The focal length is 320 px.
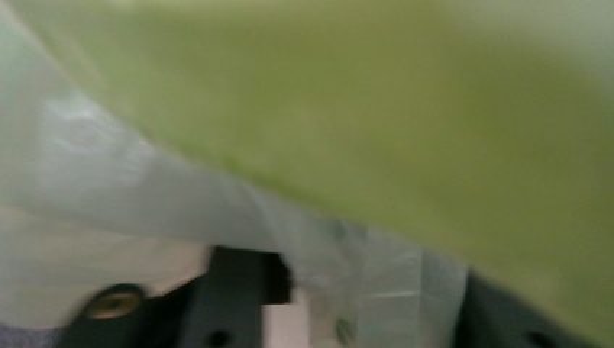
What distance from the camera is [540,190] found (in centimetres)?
13.8

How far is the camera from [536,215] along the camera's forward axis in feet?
0.451

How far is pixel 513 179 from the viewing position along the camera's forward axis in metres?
0.139

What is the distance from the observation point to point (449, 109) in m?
0.142

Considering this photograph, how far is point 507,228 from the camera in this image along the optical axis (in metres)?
0.138

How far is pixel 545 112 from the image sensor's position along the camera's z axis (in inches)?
5.48

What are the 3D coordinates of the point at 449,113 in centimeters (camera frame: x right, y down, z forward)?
(6.5, -2.7, 14.2)

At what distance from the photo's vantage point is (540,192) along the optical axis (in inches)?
5.44

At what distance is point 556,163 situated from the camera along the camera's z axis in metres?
0.138

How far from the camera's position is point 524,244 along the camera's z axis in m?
0.137
